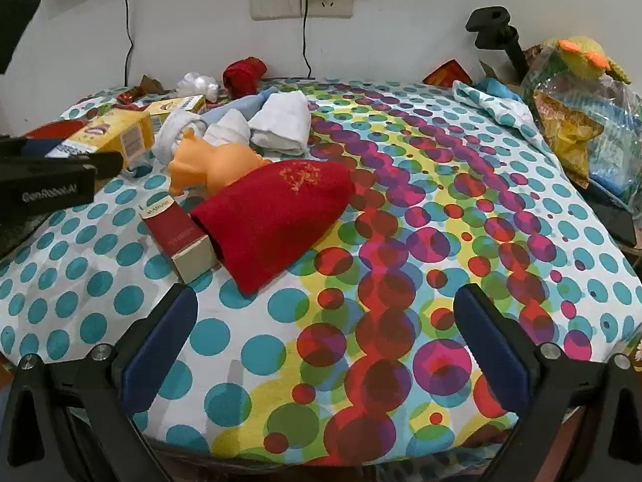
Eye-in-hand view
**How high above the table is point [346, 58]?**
0.040 metres

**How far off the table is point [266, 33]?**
0.088 metres

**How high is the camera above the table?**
0.155 metres

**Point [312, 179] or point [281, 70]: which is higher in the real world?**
Point [312, 179]

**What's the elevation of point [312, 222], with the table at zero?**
0.027 metres

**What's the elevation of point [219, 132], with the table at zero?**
0.039 metres

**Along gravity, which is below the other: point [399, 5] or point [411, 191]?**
Point [411, 191]

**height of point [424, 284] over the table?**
0.000 metres

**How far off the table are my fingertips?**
0.046 metres

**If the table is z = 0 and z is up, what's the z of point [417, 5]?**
0.144 metres

